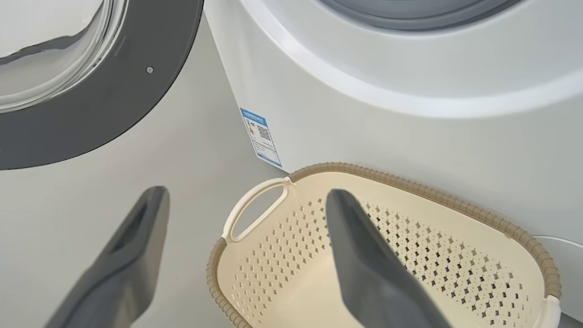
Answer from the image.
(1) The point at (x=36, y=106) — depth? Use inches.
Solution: 16.0in.
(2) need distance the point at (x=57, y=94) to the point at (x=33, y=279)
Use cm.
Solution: 38.2cm.
